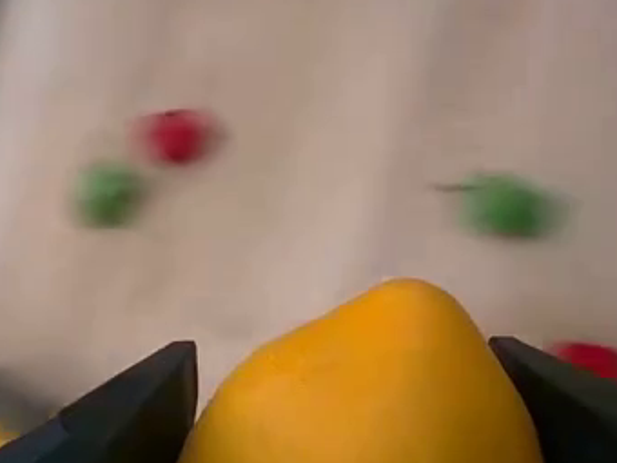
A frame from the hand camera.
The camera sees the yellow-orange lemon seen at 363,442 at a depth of 69 millimetres.
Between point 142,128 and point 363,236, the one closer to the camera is point 363,236.
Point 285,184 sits 311 millimetres from the camera.
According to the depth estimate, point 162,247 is 329 millimetres from the camera.
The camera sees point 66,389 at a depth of 337 millimetres.
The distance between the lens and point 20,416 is 322 millimetres.
